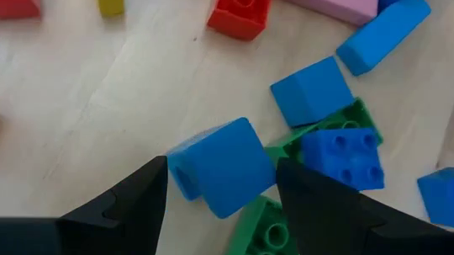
**What's the range from the camera to the blue block at <312, 94>? Report lengths in millimeters.**
Maybe 151 millimetres.

**What move do the gripper fingers need, in their own frame, to reach the green brick at <261, 250>? Report lengths in millimeters.**
28 millimetres right, 59 millimetres down and 17 millimetres forward from the fingertips.

**the move, not forward, that aims the claw at the blue block at <312, 94>? Report lengths in millimeters.**
Approximately 57 millimetres right and 18 millimetres up.

**Does reaching the blue cube at <340, 154> mean moving the hand left or right?**
Right.

**Advance the TCP 10 millimetres along its approach direction: would it remain short of the blue cube at <340, 154>? Reply YES or NO.**
YES.

